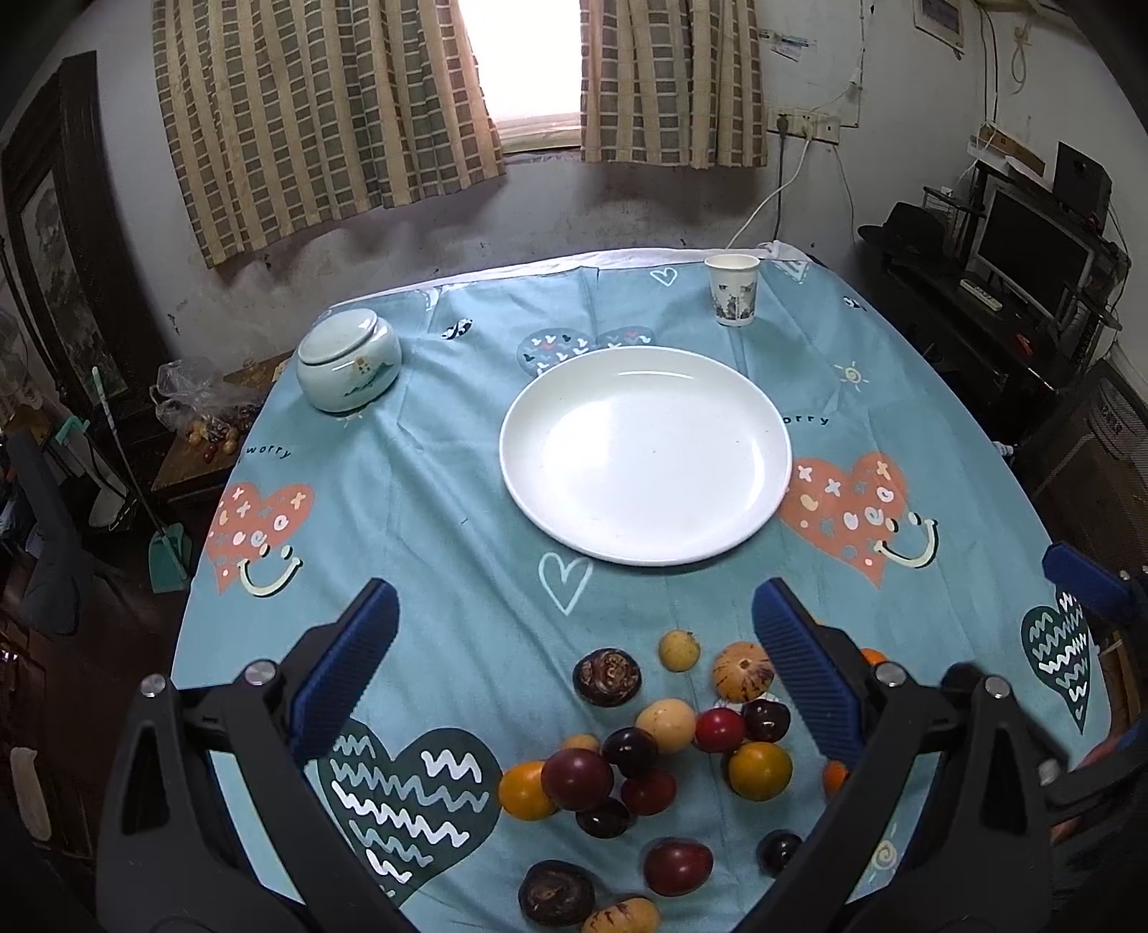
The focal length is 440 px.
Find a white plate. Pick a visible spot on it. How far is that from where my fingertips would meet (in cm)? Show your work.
Where the fingertips would meet: pixel (573, 570), depth ≈ 13.1 cm
White plate: pixel (639, 455), depth ≈ 39.3 cm
Ahead = object depth - fingertip depth = 39.3 - 13.1 = 26.2 cm
Right of the fingertips ≈ 5.9 cm
Down from the fingertips ≈ -3.5 cm
Straight-line distance = √(ahead² + right² + down²) = √(26.2² + 5.9² + (-3.5)²) = 27.1 cm
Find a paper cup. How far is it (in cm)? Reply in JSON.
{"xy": [731, 270], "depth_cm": 47.6}
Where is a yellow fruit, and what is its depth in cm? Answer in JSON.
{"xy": [667, 720], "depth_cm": 22.3}
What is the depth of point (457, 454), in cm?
41.6
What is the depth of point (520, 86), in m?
0.778
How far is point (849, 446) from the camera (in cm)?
37.8
